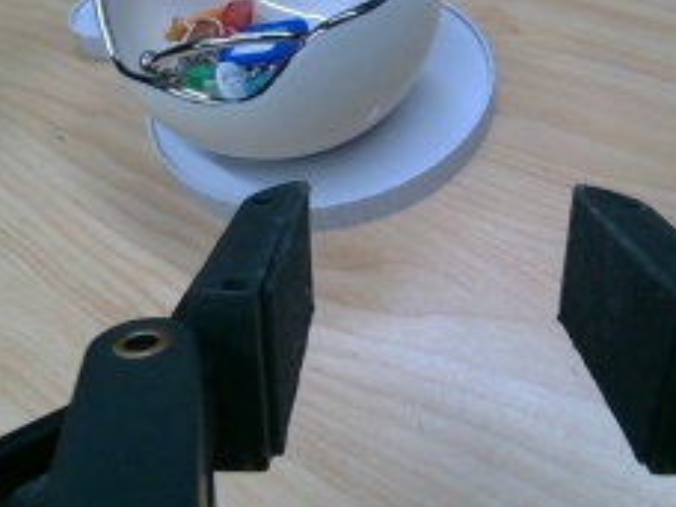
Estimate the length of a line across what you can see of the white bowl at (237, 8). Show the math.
Actual span: about 13.4 cm
Endpoints: (96, 8), (440, 8)
Span in the image = 440 - 96 = 344 px
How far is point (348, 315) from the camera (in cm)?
24.4
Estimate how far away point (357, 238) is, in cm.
26.7
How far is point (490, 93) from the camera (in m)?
0.293
